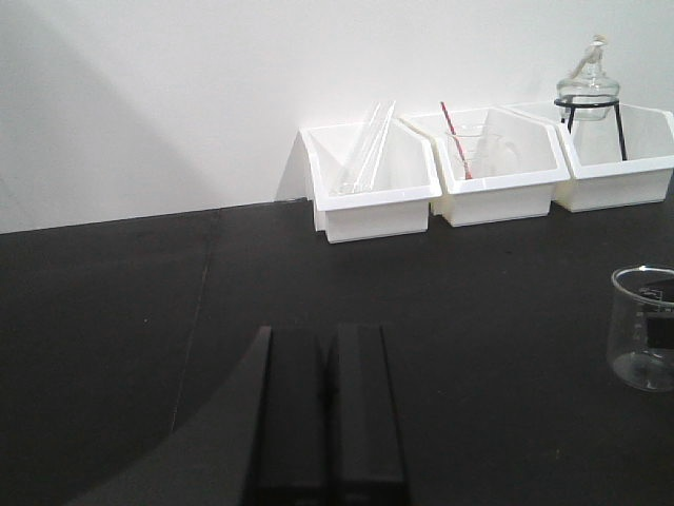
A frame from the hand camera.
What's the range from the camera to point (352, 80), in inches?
31.0 inches

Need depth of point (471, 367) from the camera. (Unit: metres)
0.403 metres

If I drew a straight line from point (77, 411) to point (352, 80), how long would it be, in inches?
22.9 inches

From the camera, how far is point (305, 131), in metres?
0.793 metres

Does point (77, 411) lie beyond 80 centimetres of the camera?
Nope

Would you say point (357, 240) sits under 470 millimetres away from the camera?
Nope

